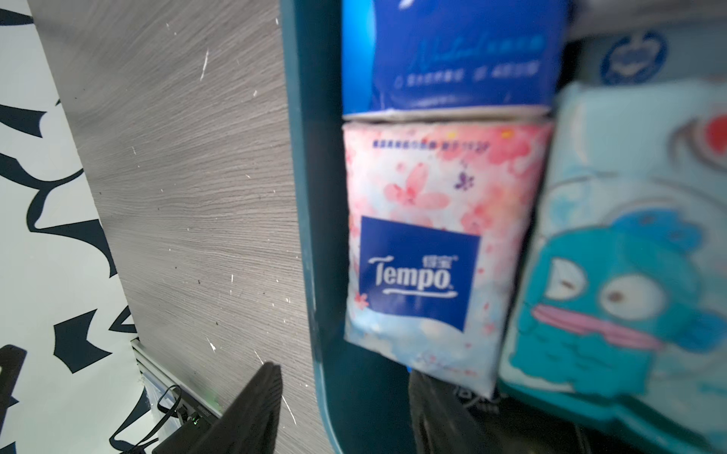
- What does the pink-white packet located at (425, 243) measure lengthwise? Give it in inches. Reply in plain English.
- The maximum extent of the pink-white packet located at (425, 243) is roughly 2.6in.
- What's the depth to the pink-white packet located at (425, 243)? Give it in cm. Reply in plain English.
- The z-distance from the camera to the pink-white packet located at (425, 243) is 7.0cm.
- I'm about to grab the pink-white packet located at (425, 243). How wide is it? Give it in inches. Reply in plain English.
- Width-wise, the pink-white packet located at (425, 243) comes in at 1.8in.
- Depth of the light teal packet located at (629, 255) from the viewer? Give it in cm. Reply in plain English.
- The estimated depth of the light teal packet located at (629, 255) from the camera is 4.9cm.
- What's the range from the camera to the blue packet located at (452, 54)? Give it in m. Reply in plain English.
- From the viewpoint of this photo, the blue packet located at (452, 54) is 0.056m away.
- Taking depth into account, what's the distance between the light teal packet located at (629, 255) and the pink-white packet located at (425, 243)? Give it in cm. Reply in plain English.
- The light teal packet located at (629, 255) and the pink-white packet located at (425, 243) are 4.0cm apart.
